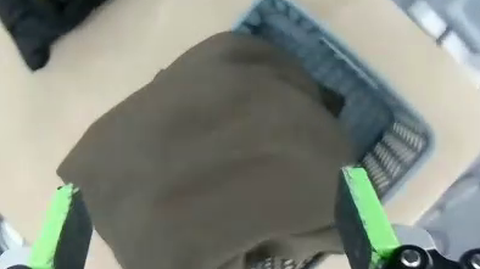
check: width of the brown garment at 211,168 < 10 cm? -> nope
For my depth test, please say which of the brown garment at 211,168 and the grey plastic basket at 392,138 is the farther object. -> the grey plastic basket
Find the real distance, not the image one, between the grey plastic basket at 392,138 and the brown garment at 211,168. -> 25.2 cm
